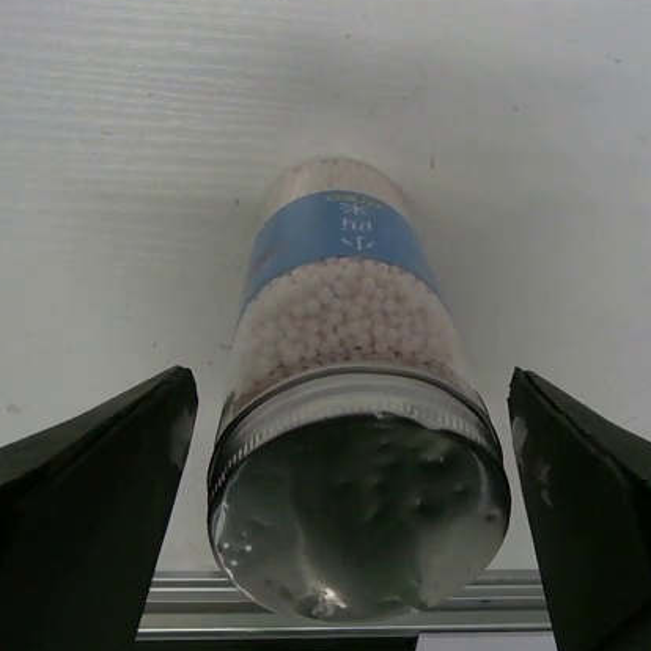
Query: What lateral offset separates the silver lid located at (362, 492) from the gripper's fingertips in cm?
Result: 0.4 centimeters to the right, approximately.
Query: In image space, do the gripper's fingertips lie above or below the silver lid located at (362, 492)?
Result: The gripper's fingertips appear above the silver lid located at (362, 492) in the photo.
